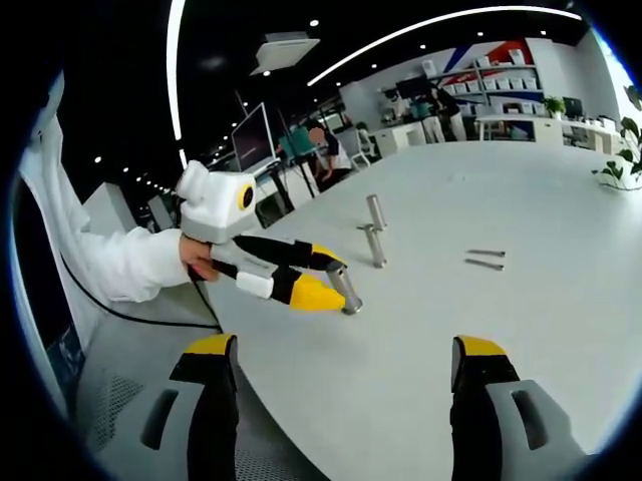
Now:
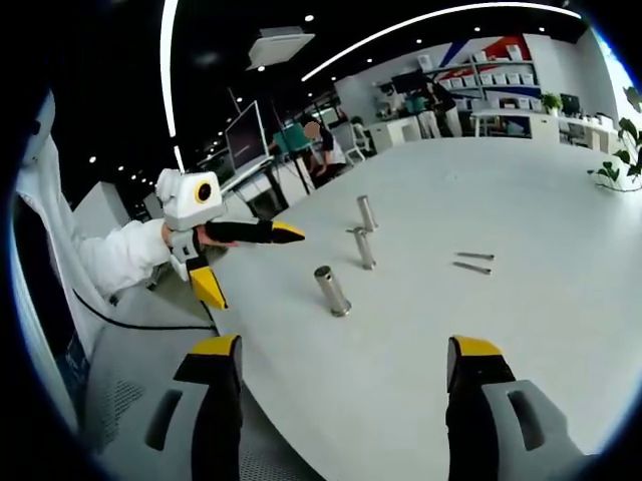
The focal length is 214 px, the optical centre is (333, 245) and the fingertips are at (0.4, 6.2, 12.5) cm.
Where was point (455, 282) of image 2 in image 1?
[467, 279]
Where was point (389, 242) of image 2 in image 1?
[398, 241]
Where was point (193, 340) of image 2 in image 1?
[189, 339]
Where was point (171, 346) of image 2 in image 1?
[170, 342]
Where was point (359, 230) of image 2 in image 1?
[370, 227]
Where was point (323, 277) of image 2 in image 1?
[335, 272]
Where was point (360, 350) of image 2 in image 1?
[371, 348]
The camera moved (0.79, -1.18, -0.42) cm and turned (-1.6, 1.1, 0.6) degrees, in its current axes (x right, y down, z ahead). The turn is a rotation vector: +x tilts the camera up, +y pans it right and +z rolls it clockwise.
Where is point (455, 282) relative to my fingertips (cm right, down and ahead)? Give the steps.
In image 1: (467, 279)
Lens distortion: noticeable, but triangulation still works here
Without the rotation = (467, 279) rotated by (1.6, -1.1, -0.6) degrees = (461, 271)
Parallax in y = 271 - 282 = -11 px
Pixels from centre = 271 - 245 = 26 px
Depth = (focal length * move down - pixels from centre * move ahead) / parallax = (214 * (-1.18) - 26 * (-0.42)) / (-11) = (-252.52 - (-10.92)) / (-11) = -241.6 / (-11) = 22.0 cm
Right of the camera ~ 14.4 cm
Down from the camera ~ 4.3 cm
From the fingertips = (right, down, depth) - fingertips = (14.4, 4.3, 22.0) - (0.4, 6.2, 12.5) = (14.0, -1.9, 9.5) cm
Between the fingers? no
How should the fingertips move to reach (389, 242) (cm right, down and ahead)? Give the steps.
In image 1: (398, 241)
Lens distortion: small
Without the rotation = (398, 241) rotated by (1.6, -1.1, -0.6) degrees = (394, 234)
Parallax in y = 234 - 242 = -8 px, too small to triangulate
Depth by eye ~ 33.5 cm
Right of the camera ~ 9.0 cm
Down from the camera ~ -0.6 cm
From the fingertips = (right, down, depth) - fingertips = (9.0, -0.6, 33.5) - (0.4, 6.2, 12.5) = (8.6, -6.8, 21.0) cm
Between the fingers? no
